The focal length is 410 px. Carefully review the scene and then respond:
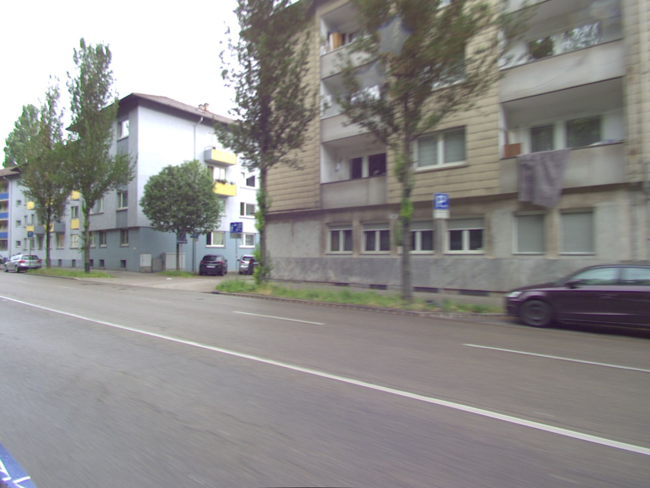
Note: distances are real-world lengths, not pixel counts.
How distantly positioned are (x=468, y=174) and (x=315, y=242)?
7420 mm

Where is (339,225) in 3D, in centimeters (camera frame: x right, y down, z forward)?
(62, -79, 1835)

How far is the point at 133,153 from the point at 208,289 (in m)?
18.7

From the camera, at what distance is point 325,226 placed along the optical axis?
18.6 metres

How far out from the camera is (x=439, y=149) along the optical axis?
50.0ft

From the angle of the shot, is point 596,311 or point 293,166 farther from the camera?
point 293,166

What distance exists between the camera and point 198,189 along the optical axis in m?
26.5

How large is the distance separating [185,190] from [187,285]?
10206 millimetres

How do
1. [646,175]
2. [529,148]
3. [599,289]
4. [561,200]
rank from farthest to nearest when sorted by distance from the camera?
1. [529,148]
2. [561,200]
3. [646,175]
4. [599,289]

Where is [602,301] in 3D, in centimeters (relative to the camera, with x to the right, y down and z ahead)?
(556, 111, 834)

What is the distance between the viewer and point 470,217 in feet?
48.6

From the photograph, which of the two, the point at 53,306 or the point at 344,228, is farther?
the point at 344,228

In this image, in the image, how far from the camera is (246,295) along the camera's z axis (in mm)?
13822

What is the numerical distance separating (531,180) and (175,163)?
22.0 metres

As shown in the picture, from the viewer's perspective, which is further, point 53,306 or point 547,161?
point 547,161

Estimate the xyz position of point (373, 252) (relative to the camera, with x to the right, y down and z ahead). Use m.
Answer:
(2.01, 0.35, 17.01)

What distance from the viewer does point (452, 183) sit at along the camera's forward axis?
14.7 metres

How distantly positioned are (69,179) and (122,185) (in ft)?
17.5

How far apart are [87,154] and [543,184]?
24.6 meters

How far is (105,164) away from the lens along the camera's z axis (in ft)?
80.2

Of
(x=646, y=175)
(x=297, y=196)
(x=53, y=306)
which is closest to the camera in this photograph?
(x=53, y=306)

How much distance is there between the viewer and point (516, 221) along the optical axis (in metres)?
13.9

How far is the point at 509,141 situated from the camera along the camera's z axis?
13698mm
